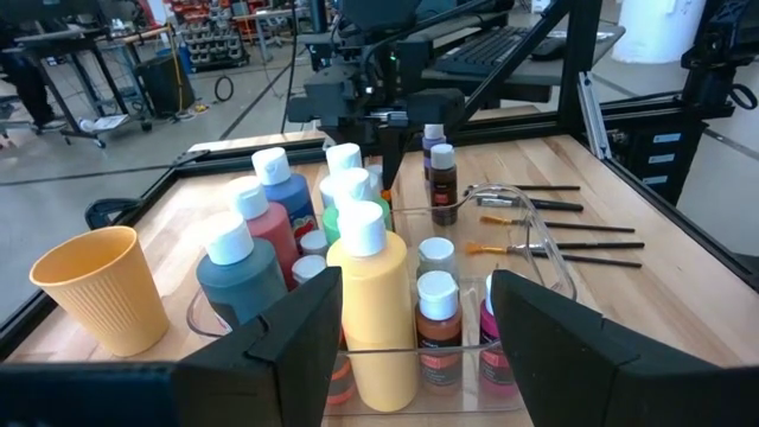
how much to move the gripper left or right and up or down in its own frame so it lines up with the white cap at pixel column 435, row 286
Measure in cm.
Right 2.5 cm / down 7.5 cm.
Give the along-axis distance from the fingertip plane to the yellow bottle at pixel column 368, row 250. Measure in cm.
10.5 cm.
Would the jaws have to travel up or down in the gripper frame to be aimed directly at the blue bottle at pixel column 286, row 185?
Down.
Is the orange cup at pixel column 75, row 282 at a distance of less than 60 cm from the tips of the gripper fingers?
Yep.
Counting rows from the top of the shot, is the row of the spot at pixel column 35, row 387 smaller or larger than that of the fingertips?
Larger.
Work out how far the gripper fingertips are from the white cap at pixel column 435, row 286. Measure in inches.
5.9 in.
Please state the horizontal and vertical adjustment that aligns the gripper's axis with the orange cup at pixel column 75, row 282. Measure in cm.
Left 25.6 cm / down 9.8 cm.
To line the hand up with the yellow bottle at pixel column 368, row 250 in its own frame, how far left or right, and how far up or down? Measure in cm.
Left 1.9 cm / down 3.8 cm.
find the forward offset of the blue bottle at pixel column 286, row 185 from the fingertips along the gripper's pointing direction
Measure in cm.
21.0 cm.
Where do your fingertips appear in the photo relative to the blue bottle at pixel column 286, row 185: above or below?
Below.
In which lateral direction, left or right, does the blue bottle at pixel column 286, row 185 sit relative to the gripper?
Left.
